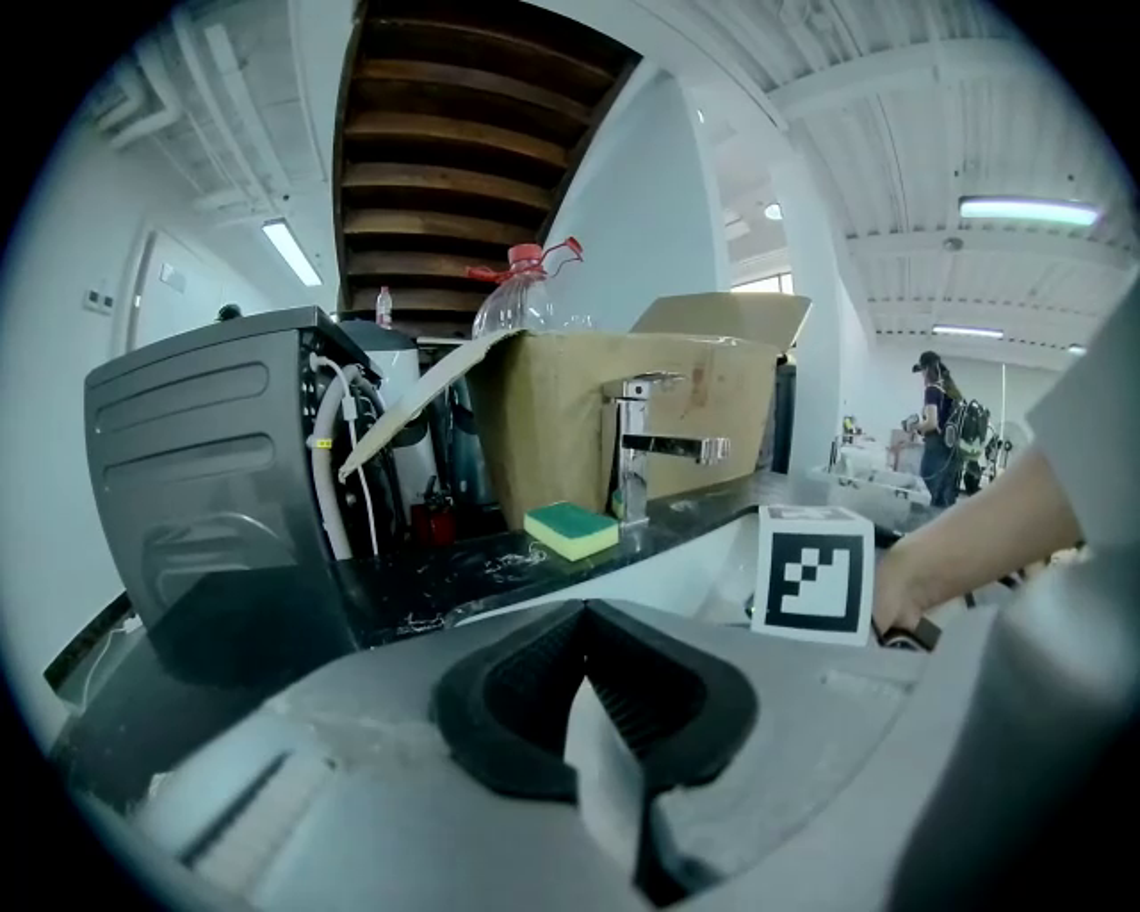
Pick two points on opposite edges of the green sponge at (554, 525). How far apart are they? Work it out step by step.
Actual size: about 9.8 cm
Endpoints: (524, 514), (610, 546)
Size in pixels = sqrt((610 - 524)^2 + (546 - 514)^2) = 92 px
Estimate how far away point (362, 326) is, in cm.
79.6
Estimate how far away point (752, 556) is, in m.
0.350
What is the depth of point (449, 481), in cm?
128.4
